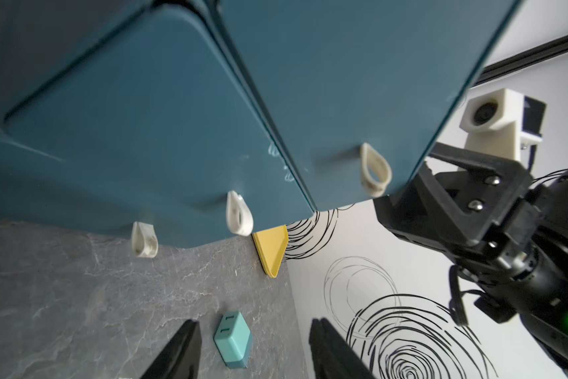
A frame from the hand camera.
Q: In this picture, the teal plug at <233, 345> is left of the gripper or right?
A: Left
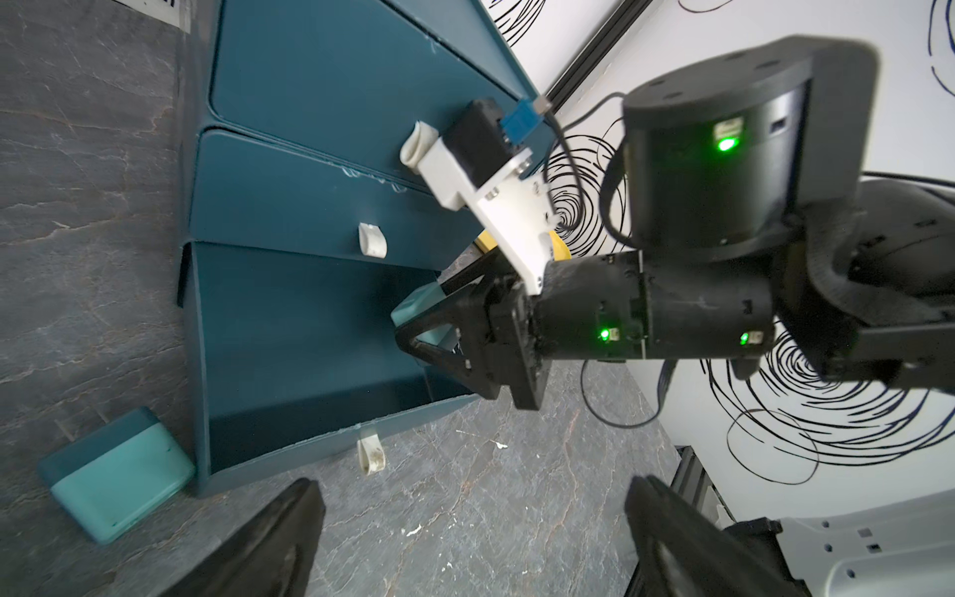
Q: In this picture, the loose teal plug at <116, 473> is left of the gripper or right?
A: Left
